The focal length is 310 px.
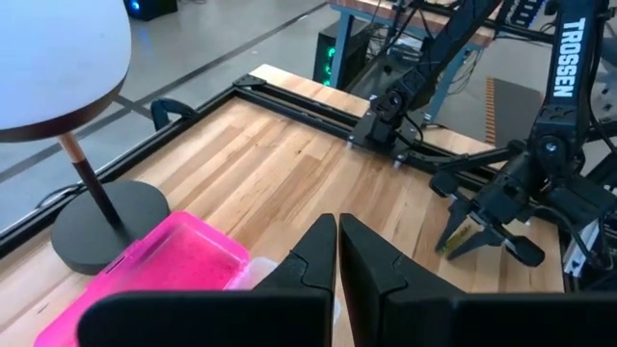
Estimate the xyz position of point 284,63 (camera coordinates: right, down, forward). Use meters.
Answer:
(-0.250, -1.097, 3.019)

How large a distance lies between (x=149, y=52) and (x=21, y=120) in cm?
314.6

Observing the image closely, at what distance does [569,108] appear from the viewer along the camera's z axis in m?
0.39

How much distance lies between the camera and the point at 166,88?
97.86 inches

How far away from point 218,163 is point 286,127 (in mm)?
186

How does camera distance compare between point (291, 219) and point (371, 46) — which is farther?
point (371, 46)

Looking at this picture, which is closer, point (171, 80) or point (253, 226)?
point (253, 226)

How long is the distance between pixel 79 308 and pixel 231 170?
1.014 feet

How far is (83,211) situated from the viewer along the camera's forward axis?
0.46m

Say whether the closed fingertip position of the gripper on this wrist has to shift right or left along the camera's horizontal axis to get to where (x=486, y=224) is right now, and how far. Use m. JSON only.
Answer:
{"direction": "right", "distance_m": 0.245}

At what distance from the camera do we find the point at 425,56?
1.719ft

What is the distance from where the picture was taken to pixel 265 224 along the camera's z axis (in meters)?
0.52

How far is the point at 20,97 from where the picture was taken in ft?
0.78

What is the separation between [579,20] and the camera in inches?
14.11

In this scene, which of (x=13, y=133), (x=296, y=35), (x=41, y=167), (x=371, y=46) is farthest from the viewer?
(x=296, y=35)

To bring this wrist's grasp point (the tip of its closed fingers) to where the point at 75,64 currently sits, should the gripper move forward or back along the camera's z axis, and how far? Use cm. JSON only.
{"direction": "forward", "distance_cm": 14.8}

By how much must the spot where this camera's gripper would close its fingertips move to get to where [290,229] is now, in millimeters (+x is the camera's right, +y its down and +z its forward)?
(-43, 69, 403)

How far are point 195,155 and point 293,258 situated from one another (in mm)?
587

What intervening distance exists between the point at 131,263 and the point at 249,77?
21.53 inches

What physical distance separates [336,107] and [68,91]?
602 millimetres

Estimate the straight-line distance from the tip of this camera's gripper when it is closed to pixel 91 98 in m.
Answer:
0.28

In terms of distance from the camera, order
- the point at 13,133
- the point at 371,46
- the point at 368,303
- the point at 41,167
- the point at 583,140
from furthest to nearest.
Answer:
the point at 371,46 → the point at 41,167 → the point at 583,140 → the point at 13,133 → the point at 368,303

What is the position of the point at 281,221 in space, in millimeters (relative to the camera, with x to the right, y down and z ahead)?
(-50, 75, 521)

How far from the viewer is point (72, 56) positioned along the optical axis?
0.836ft

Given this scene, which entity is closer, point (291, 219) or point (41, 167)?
point (291, 219)

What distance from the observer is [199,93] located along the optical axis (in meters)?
2.48

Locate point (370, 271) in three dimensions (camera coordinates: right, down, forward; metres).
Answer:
(0.013, 0.020, 0.066)
